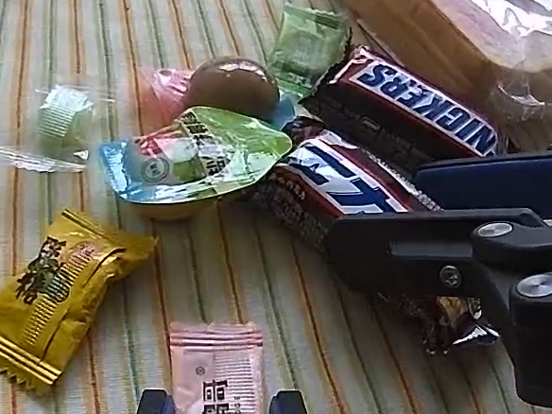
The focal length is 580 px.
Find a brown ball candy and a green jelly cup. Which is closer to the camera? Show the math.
Brown ball candy: pixel (233, 85), depth ≈ 16.6 cm
Green jelly cup: pixel (196, 165), depth ≈ 14.1 cm
Comparison: 14.1 < 16.6
Closer: green jelly cup
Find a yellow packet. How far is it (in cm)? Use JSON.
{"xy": [56, 293], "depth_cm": 12.9}
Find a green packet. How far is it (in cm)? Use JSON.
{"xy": [306, 43], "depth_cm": 19.6}
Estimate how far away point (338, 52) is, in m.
0.200
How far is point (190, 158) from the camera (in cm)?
14.2
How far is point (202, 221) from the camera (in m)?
0.156
